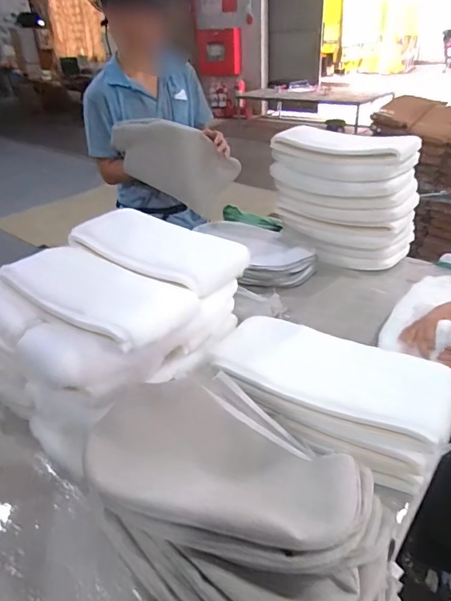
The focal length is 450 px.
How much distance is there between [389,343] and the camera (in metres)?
1.13

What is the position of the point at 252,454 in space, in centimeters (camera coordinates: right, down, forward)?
(4.7, 27.2, 79.6)

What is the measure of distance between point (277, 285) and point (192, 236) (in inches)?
18.85

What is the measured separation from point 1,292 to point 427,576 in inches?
57.46

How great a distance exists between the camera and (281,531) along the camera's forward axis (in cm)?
59.5

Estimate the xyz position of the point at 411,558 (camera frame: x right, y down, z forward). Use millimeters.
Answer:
(589, 814, 1422)

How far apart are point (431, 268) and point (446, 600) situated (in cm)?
102.1

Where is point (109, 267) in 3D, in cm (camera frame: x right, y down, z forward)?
(-25.4, -7.2, 98.1)

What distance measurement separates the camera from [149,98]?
1537 millimetres

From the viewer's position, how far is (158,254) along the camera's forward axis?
1.02m

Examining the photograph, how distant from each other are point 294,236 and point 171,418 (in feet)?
3.54

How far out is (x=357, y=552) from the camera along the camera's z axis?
1.895ft

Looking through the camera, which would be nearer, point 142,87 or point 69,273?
point 69,273

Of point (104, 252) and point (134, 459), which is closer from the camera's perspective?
point (134, 459)

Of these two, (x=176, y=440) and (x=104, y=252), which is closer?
(x=176, y=440)

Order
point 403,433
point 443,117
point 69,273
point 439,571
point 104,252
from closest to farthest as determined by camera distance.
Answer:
point 403,433, point 69,273, point 104,252, point 439,571, point 443,117

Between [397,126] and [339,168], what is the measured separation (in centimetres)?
113.7

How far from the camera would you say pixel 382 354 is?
91.8 cm

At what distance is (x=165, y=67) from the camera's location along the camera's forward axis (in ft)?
5.07

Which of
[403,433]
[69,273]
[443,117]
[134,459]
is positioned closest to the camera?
[134,459]

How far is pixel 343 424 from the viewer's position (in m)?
0.83

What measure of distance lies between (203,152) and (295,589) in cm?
125.7

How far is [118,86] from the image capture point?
148.5 centimetres
